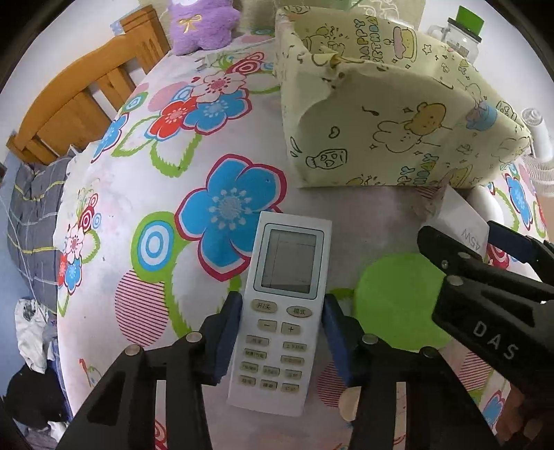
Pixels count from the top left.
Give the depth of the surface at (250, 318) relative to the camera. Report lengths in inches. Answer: ~4.3 in
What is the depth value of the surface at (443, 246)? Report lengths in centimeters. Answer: ~9.3 cm
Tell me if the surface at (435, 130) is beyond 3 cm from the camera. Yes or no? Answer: yes
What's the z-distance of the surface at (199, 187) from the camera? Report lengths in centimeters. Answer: ~15.5 cm
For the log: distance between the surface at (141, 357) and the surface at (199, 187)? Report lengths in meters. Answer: ~0.130 m
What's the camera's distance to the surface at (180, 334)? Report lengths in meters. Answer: ~0.125 m
